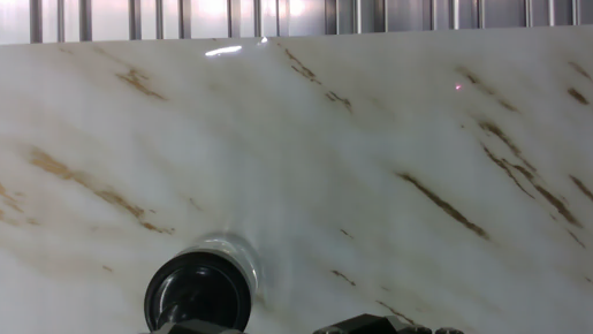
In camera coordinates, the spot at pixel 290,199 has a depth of 43.0 centimeters.
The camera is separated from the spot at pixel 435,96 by 43.6 centimeters.
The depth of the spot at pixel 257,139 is 43.0 centimeters.
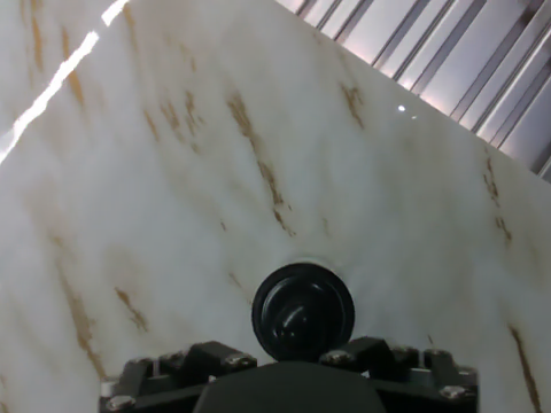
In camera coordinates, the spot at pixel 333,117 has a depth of 44.2 centimeters.
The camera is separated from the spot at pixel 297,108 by 44.4 centimeters.
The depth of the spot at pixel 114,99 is 45.5 centimeters.
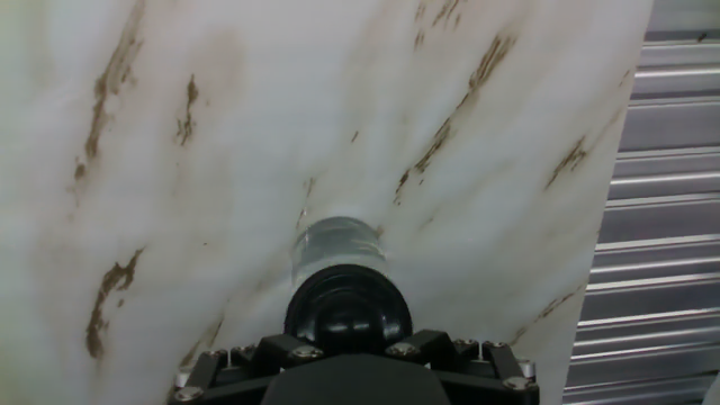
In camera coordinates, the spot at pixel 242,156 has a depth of 32.5 centimeters.
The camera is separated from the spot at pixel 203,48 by 29.0 centimeters.
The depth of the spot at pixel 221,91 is 30.3 centimeters.
